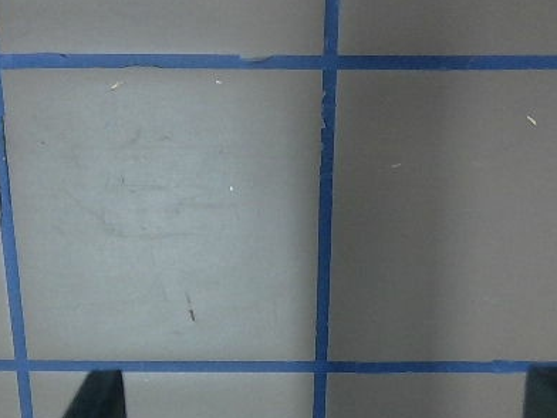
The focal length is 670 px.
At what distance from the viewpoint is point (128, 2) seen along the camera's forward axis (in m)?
0.462

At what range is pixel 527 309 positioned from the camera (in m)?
0.520

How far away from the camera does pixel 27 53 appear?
0.471 meters

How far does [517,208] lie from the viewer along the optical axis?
50.0cm

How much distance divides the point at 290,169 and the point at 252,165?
0.028m

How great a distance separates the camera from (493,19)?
46.6 cm

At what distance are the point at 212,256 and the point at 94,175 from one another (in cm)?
10.7

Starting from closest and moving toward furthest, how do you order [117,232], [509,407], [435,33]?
[435,33] → [117,232] → [509,407]

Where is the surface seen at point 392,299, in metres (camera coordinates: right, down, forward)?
(0.089, 0.070, 0.518)

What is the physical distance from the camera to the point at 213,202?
498 mm

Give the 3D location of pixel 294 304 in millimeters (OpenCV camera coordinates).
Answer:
(13, 75, 519)

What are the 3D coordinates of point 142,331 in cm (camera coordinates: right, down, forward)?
(-10.7, 9.7, 52.4)

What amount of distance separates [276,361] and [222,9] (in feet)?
0.893

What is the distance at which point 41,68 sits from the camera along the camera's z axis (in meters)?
0.473

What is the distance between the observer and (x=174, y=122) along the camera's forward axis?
0.483 m

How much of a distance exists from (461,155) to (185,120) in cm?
20.3

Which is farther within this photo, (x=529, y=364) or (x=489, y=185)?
(x=529, y=364)

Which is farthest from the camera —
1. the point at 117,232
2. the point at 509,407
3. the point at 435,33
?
the point at 509,407

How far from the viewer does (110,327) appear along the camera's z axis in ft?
1.717

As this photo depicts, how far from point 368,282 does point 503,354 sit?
4.97 inches

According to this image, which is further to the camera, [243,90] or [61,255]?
[61,255]

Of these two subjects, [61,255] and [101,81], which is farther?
[61,255]

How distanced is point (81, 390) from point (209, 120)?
36.5 cm
